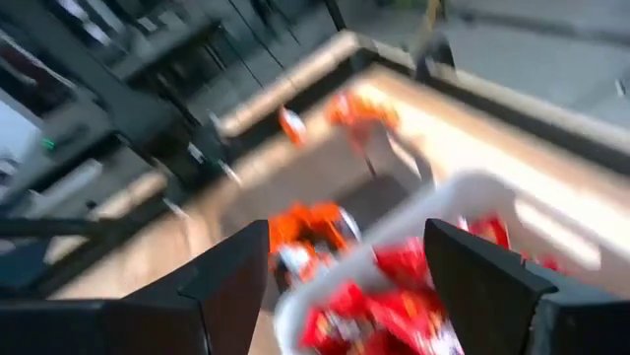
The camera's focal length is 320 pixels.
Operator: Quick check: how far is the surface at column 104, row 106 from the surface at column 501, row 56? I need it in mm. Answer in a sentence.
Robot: A string stretched from the surface at column 104, row 106 to the surface at column 501, row 56 would measure 1968 mm.
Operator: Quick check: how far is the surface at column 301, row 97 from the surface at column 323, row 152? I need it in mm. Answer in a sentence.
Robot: A string stretched from the surface at column 301, row 97 to the surface at column 323, row 152 would measure 192 mm.
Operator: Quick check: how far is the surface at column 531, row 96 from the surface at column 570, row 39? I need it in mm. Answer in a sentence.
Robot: A string stretched from the surface at column 531, row 96 to the surface at column 570, row 39 would measure 461 mm.
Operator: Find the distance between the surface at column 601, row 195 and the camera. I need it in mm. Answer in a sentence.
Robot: The estimated depth of the surface at column 601, row 195 from the camera is 266 mm.
